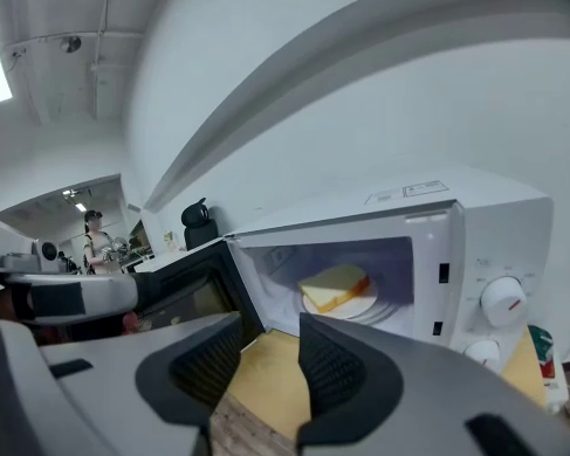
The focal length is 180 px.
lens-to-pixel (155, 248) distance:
229.6 centimeters
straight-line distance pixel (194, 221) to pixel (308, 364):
124.8 centimeters
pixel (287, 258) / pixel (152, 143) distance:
167.0 centimeters
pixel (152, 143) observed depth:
126.1 centimeters
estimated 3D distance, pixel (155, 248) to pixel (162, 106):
210.5 centimeters
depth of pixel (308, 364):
9.4 centimeters
